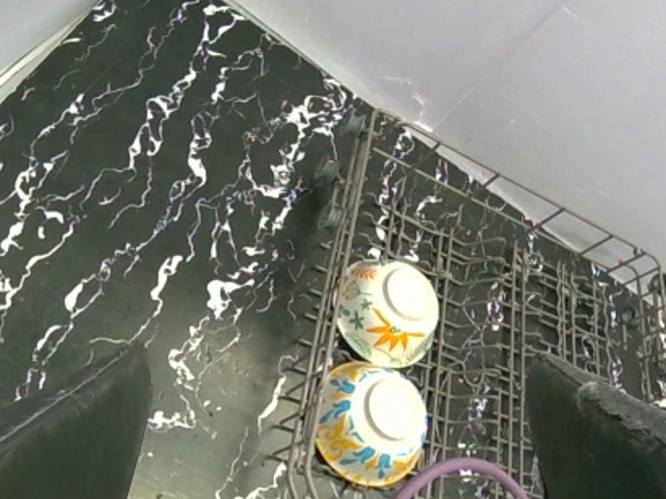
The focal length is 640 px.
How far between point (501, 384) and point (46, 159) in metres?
0.532

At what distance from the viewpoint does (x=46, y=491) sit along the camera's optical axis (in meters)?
0.096

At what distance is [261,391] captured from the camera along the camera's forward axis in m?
0.584

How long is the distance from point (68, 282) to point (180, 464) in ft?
0.597

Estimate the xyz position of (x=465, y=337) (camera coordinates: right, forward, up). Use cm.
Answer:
(15.4, 72.8, -10.3)

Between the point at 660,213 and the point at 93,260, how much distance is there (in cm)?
68.6

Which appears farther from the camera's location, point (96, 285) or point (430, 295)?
point (430, 295)

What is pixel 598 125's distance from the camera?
29.86 inches

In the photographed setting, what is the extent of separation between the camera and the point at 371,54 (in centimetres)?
79.6

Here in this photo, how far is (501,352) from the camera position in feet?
2.443

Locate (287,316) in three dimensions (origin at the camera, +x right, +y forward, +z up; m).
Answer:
(-0.045, 0.632, -0.068)

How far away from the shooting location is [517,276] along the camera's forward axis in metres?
0.816

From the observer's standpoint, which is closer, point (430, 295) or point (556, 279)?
point (430, 295)

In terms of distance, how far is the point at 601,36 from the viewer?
68.6cm

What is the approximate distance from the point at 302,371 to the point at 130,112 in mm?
312

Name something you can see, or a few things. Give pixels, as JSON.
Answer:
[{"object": "thin purple cable", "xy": [472, 464]}]

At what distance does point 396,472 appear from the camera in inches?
22.55

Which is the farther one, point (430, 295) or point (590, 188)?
point (590, 188)
